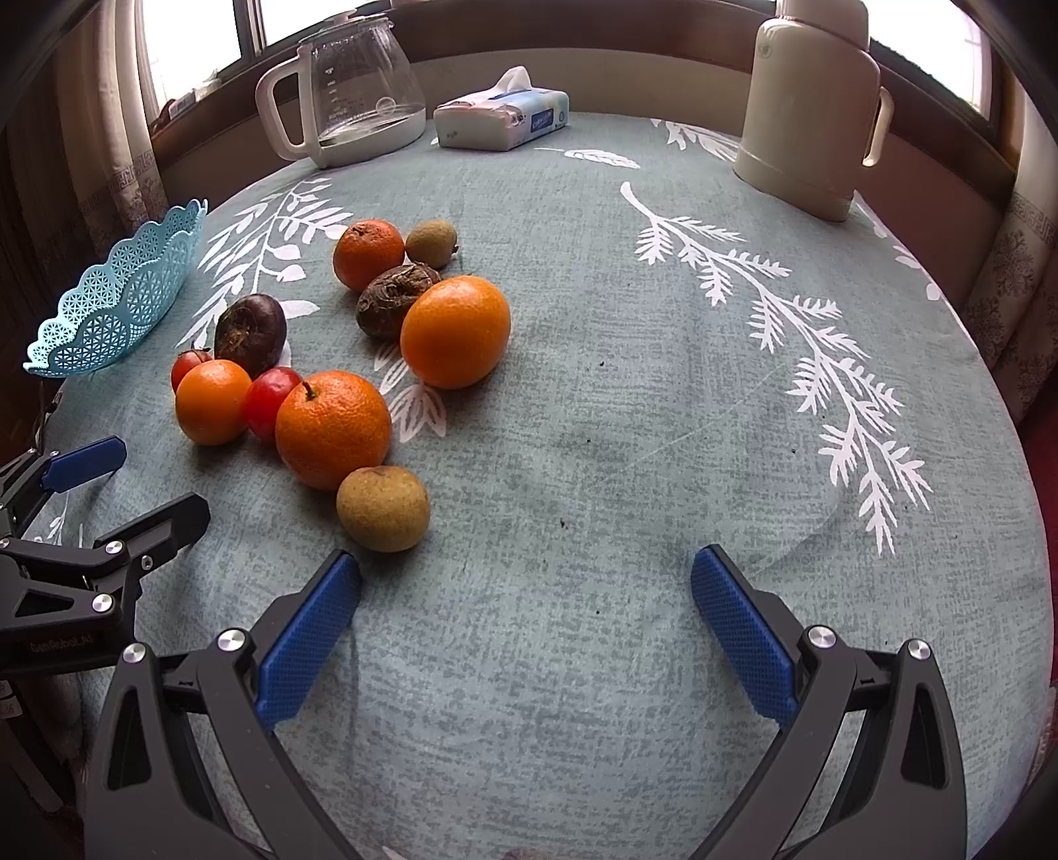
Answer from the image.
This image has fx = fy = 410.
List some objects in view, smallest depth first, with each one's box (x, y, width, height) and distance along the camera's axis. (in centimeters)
orange fruit: [275, 370, 116, 120]; 11.2 cm
orange fruit: [175, 359, 77, 86]; 12.4 cm
red tomato: [243, 366, 59, 77]; 12.9 cm
orange fruit: [400, 275, 110, 114]; 13.0 cm
red tomato: [171, 350, 42, 42]; 14.8 cm
dark purple fruit: [214, 294, 73, 84]; 15.5 cm
brown wrinkled taro: [356, 263, 85, 77]; 15.7 cm
orange fruit: [333, 220, 72, 72]; 17.4 cm
tissue pack: [434, 67, 135, 84]; 29.2 cm

